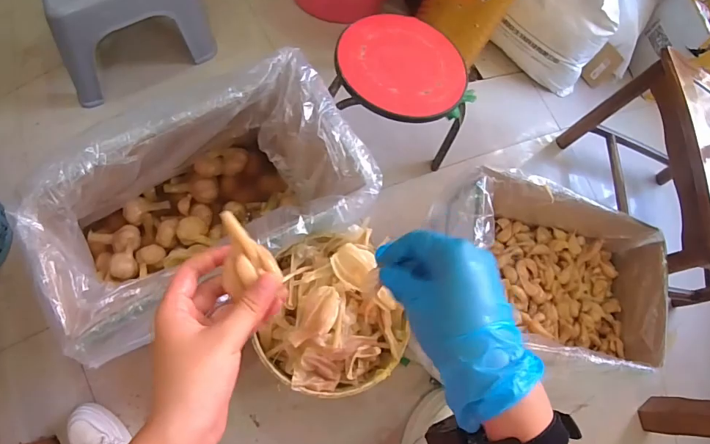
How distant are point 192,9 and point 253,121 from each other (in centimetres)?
35.1

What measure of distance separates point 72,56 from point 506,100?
93.0 centimetres

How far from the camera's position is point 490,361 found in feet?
0.826

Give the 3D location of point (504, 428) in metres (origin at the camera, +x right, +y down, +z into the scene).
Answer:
(0.094, 0.121, 0.241)

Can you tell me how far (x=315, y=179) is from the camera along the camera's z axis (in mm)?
616

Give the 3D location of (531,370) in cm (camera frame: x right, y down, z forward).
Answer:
(11.1, 8.8, 25.2)

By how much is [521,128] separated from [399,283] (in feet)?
2.722

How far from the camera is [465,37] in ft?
2.764

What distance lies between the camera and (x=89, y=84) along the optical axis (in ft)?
2.494

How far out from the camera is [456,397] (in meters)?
0.258

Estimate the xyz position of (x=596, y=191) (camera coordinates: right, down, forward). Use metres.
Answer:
(0.565, -0.092, 0.947)

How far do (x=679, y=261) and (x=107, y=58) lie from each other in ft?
4.000

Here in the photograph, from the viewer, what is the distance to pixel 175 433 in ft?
0.754

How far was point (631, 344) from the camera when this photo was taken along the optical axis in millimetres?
637

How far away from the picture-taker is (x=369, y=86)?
0.699m

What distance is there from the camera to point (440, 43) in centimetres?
74.2
